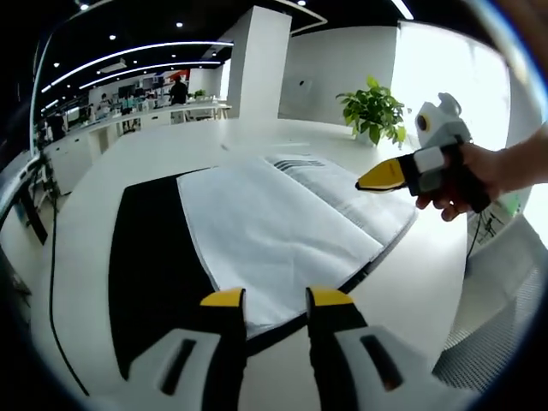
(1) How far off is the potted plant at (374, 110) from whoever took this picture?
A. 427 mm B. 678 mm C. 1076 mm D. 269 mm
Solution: B. 678 mm
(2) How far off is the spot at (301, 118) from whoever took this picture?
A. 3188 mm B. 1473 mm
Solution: A. 3188 mm
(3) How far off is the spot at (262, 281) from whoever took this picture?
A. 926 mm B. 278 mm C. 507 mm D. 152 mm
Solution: D. 152 mm
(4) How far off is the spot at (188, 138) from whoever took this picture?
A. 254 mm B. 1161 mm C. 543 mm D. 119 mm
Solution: C. 543 mm
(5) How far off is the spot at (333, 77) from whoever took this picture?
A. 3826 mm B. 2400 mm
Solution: B. 2400 mm
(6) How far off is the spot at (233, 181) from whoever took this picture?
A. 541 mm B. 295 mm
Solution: B. 295 mm
